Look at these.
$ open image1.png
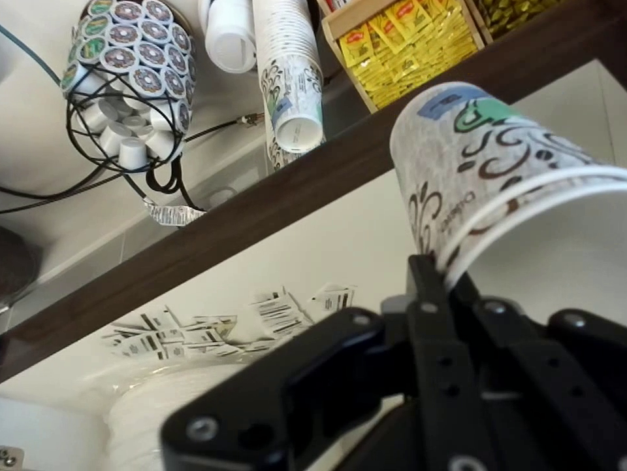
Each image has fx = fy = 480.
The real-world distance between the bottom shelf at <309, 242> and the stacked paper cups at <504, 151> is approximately 20 cm.
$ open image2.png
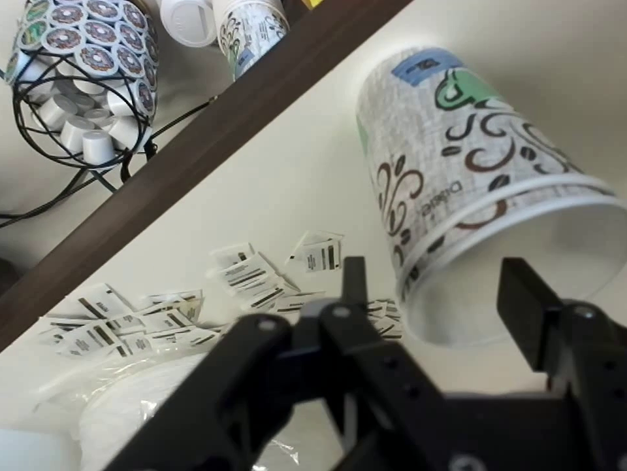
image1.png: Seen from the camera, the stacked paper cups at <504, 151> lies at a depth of 15 cm.
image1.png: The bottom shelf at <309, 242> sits 34 cm from the camera.
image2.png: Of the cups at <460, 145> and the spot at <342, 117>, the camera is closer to the cups at <460, 145>.
